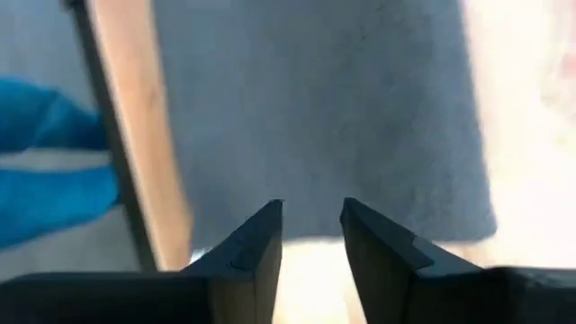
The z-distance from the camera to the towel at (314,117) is 14 cm.
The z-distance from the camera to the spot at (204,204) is 15 cm.
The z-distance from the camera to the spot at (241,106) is 14 cm.
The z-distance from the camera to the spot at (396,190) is 14 cm.
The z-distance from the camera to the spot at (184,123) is 15 cm.
